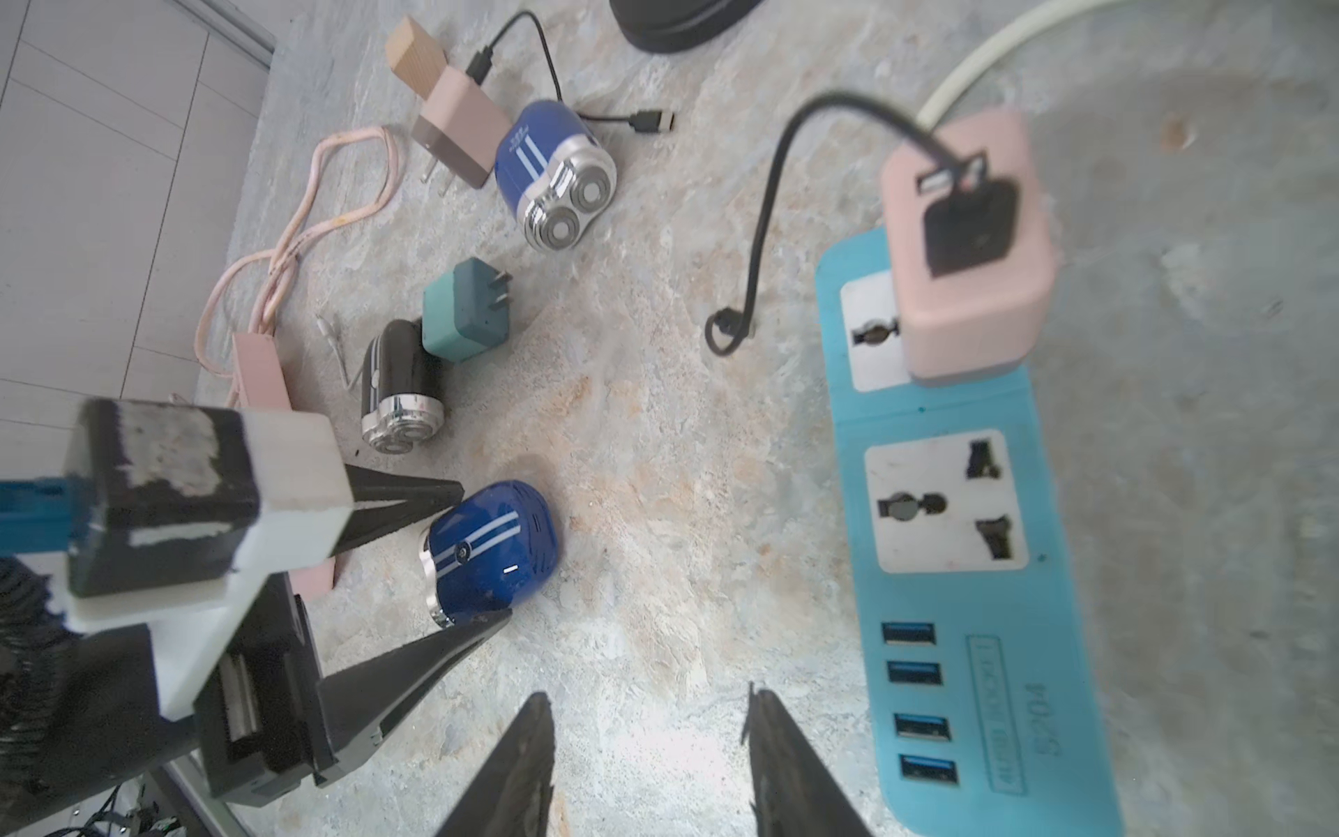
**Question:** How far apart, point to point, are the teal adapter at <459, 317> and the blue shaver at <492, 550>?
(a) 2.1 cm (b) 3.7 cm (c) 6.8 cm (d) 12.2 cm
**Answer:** (d)

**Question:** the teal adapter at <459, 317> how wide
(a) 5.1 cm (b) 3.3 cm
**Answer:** (a)

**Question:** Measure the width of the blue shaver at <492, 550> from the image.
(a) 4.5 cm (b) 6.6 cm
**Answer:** (b)

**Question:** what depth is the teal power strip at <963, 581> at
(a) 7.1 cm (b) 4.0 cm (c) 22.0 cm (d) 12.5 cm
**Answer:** (d)

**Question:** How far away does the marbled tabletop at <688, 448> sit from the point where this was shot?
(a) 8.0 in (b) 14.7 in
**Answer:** (a)

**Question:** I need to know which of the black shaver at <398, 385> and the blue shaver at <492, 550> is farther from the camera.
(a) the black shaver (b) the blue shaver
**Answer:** (a)

